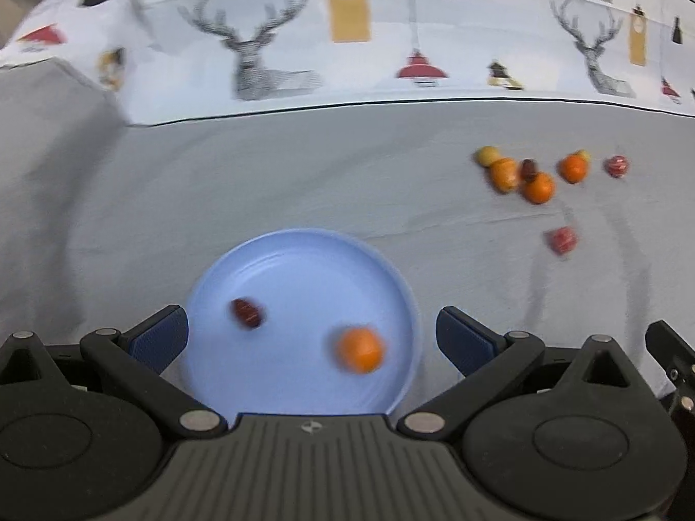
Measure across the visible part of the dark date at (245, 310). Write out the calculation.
True span: about 3.1 cm
Endpoints: (234, 300), (260, 324)
Span in the image = sqrt((260 - 234)^2 + (324 - 300)^2) = 35 px
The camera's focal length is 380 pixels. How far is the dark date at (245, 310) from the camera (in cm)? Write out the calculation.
Distance from the camera = focal length * true span / span in the image = 380 * 3.1 / 35 = 33.7 cm
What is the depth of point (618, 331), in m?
0.30
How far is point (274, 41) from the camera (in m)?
0.53
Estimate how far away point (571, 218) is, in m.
0.38
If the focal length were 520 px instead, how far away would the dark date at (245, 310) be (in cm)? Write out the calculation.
Distance from the camera = focal length * true span / span in the image = 520 * 3.1 / 35 = 46.1 cm
